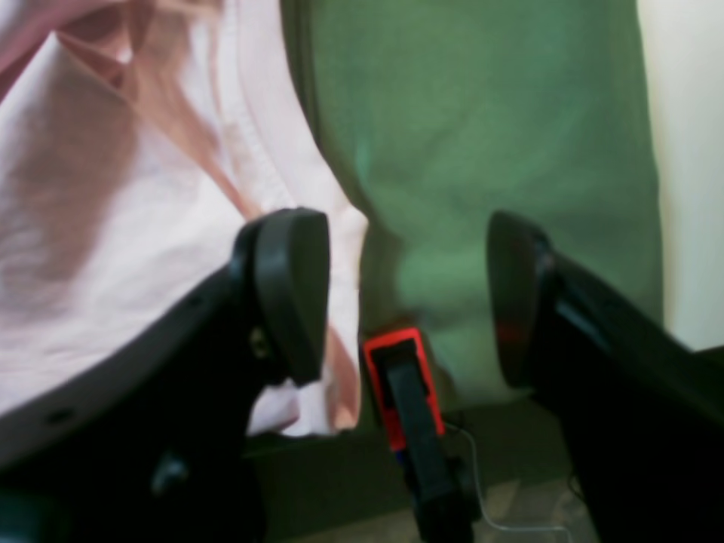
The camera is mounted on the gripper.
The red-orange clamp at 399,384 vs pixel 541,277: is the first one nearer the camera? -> No
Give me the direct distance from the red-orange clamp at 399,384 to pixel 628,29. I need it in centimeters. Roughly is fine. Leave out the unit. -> 21
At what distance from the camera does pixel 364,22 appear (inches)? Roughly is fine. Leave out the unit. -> 8
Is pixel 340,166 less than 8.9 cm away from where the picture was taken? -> No
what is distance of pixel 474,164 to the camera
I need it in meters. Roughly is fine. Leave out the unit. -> 0.20
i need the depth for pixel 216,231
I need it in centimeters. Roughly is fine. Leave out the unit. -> 18
